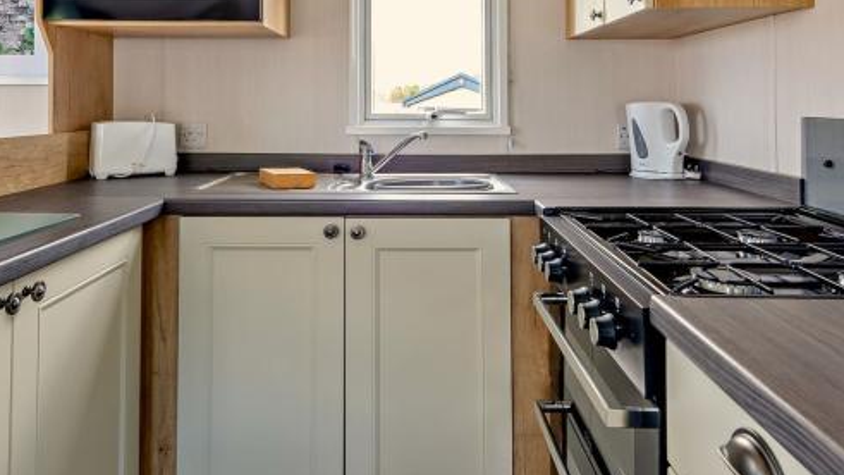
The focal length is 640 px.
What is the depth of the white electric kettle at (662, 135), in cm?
214.1
